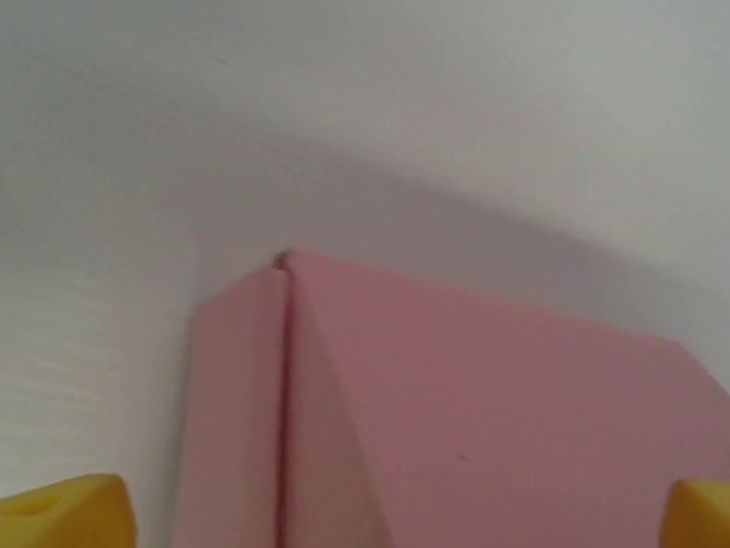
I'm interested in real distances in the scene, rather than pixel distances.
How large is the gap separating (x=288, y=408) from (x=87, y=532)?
0.044 metres

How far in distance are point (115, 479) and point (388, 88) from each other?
0.420 ft

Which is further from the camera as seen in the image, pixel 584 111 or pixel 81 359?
pixel 584 111

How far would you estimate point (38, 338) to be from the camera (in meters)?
0.140

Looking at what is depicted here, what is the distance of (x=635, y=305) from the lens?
25.7cm

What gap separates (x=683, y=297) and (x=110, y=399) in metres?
0.236

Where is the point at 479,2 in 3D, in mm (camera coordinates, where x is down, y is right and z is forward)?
(-84, 35, 197)

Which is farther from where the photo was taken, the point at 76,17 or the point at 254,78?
the point at 254,78

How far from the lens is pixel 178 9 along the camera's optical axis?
149 millimetres

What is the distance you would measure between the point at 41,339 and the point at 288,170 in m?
0.069

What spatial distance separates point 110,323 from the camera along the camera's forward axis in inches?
5.81

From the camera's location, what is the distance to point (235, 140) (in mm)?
159

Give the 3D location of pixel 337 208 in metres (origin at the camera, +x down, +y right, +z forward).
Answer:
(-0.018, -0.007, 0.177)

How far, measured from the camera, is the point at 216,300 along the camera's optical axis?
150 millimetres

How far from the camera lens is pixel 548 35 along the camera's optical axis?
21.5cm

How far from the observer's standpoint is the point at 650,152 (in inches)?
9.95

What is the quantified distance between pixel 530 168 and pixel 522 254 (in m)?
0.029

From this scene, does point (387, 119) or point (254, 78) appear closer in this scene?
point (254, 78)

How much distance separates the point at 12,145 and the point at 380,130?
91mm

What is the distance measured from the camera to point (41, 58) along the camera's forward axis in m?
0.135

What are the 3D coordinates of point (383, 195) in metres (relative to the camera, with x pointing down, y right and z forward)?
(-0.023, 0.006, 0.185)

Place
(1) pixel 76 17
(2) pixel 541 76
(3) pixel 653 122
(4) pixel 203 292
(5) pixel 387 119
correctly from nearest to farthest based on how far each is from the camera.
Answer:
1. (1) pixel 76 17
2. (4) pixel 203 292
3. (5) pixel 387 119
4. (2) pixel 541 76
5. (3) pixel 653 122

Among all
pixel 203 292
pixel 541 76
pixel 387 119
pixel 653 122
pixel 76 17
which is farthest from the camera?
pixel 653 122
